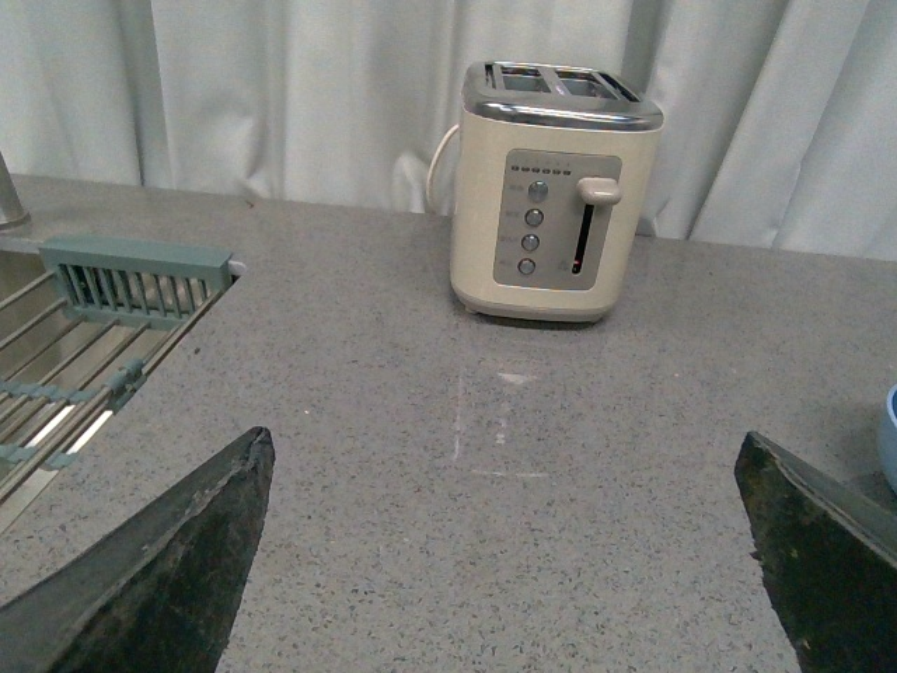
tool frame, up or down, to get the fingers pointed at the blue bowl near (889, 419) Down.
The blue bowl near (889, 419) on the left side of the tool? No.
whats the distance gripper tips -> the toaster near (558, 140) Approx. 34.3 cm.
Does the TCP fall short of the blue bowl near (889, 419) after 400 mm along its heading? No.
